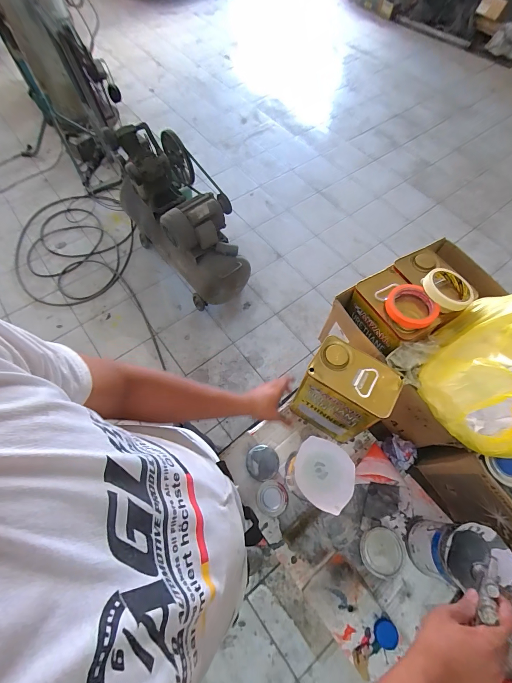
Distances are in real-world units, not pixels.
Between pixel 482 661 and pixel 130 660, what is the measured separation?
1.352 ft

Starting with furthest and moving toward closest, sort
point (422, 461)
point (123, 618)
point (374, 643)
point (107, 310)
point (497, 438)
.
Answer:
point (107, 310) > point (422, 461) > point (374, 643) > point (497, 438) > point (123, 618)

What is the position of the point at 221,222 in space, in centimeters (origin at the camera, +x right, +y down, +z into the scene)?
(-14.1, -49.2, 124.1)

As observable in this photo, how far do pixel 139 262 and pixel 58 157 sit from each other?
0.951 meters

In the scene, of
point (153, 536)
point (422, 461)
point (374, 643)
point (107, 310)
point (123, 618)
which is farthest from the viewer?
point (107, 310)

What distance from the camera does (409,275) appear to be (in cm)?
69.9

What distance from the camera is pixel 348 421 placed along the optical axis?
625 millimetres

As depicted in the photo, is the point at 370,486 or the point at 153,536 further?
the point at 370,486

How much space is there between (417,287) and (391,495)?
47.8 cm

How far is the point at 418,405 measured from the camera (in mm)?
609

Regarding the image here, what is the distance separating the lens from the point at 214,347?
5.504ft

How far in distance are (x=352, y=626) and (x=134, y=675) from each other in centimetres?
60.8

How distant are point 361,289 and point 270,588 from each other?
1.222 m

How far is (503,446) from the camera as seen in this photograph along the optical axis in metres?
0.488

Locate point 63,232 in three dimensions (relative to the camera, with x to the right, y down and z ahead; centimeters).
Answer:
(-114.9, -65.1, 179.4)

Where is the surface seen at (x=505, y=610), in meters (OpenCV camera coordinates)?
(0.312, 0.336, 0.376)

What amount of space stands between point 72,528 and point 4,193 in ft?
7.927

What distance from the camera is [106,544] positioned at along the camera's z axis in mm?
228

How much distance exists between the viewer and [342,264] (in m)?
1.928

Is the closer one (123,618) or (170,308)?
(123,618)

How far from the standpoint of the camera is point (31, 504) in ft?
0.635

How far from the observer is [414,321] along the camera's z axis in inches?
23.70
